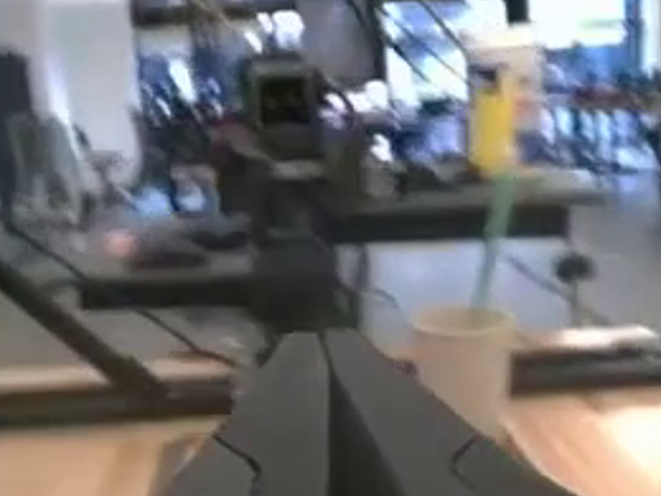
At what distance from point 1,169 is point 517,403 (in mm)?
5233

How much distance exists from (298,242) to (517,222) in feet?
1.432

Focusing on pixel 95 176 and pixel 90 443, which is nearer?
pixel 90 443

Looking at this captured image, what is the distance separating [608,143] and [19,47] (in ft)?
12.873

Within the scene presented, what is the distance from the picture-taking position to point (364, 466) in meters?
0.080

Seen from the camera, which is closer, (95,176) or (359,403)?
(359,403)

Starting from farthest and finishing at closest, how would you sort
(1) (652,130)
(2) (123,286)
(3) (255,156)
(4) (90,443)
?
(1) (652,130) > (2) (123,286) > (4) (90,443) > (3) (255,156)

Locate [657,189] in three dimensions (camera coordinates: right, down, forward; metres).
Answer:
(2.020, -0.370, 5.349)

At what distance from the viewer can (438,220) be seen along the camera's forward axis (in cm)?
108.0

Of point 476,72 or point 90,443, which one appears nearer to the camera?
point 90,443

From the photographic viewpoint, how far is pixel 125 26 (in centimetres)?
530.4

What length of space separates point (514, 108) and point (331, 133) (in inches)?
23.66

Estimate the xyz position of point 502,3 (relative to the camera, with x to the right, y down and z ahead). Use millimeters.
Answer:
(300, -434, 1484)

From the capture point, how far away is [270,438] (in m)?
0.074

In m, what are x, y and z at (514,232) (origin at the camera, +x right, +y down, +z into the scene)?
(0.236, -0.021, 1.103)

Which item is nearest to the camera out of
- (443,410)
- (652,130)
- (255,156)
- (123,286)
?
(443,410)

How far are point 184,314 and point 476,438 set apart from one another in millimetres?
1107

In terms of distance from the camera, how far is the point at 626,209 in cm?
561.9

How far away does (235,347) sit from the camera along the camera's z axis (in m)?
0.936

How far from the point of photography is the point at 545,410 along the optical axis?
2.492ft

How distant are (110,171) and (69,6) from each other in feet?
3.726

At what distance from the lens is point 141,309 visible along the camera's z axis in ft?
3.736

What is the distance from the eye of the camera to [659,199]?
5315 mm
